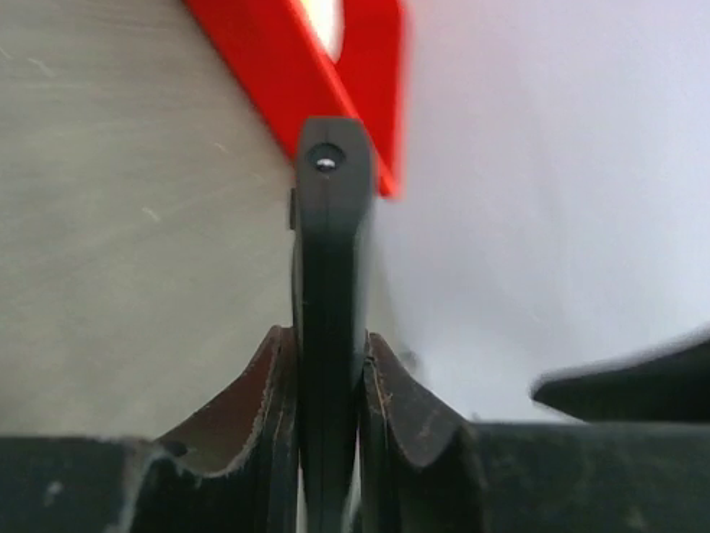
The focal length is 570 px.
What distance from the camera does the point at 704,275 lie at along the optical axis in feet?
2.095

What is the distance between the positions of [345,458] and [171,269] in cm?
22.6

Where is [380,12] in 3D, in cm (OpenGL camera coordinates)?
(2.8, 28.1, -62.8)

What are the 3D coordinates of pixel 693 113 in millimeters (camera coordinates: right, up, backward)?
(351, 159, -592)

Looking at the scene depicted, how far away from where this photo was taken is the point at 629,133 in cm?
61.6

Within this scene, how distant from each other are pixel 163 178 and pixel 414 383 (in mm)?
259

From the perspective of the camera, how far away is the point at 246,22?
0.376 metres

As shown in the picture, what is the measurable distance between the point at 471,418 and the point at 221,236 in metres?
0.551

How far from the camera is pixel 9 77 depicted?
0.237m

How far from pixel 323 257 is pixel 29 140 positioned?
21.2 centimetres

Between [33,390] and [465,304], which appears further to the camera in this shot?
[465,304]

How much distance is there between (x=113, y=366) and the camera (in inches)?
10.56

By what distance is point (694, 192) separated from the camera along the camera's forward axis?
61.5 centimetres

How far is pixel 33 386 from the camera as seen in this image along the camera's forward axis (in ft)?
0.751

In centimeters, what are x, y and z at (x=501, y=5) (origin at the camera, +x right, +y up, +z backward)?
(15.8, 28.2, -61.3)

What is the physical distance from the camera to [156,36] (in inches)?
13.01

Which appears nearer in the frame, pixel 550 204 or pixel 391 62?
pixel 391 62

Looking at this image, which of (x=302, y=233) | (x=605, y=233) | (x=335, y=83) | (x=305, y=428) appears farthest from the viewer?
(x=605, y=233)

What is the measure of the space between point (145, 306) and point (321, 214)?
231 millimetres

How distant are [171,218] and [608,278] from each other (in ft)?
1.762

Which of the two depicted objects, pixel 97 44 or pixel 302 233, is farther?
pixel 97 44

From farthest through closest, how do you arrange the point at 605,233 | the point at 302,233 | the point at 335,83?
the point at 605,233, the point at 335,83, the point at 302,233

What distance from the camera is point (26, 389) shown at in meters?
0.225
